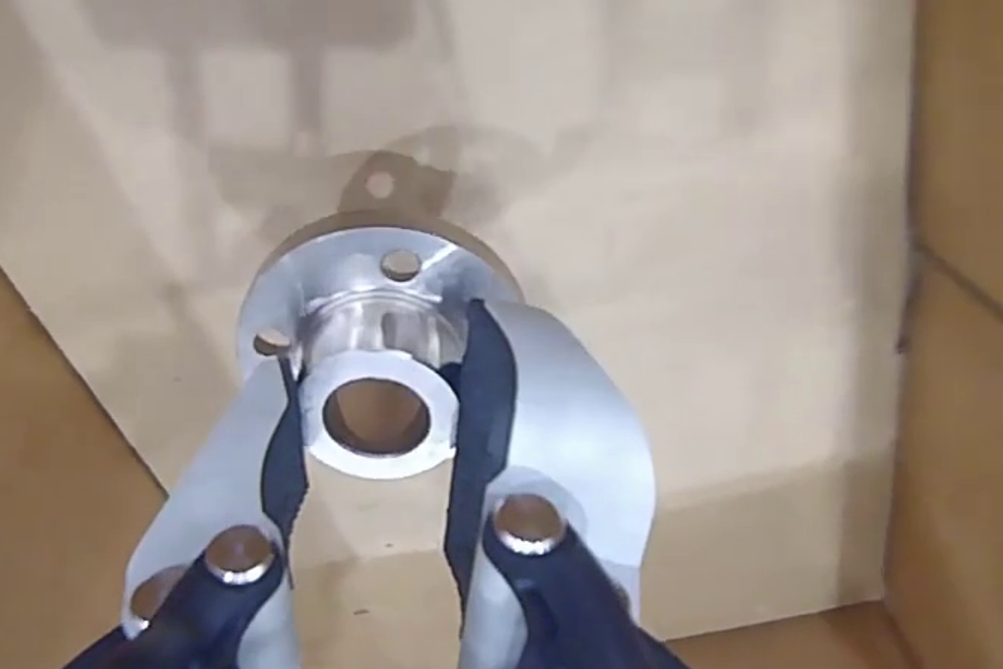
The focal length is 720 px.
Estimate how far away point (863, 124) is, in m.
0.153
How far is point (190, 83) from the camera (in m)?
0.154
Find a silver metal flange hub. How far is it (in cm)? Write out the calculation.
Location: (360, 306)
Endpoints: (250, 287), (441, 370)
Apparent size = √((441 - 250)² + (370 - 287)²) = 208 px
Real size ≈ 3.6 cm
Distance from the camera = focal length × real size / apparent size = 720 × 3.6 / 208 = 12.5 cm
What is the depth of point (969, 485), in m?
0.171
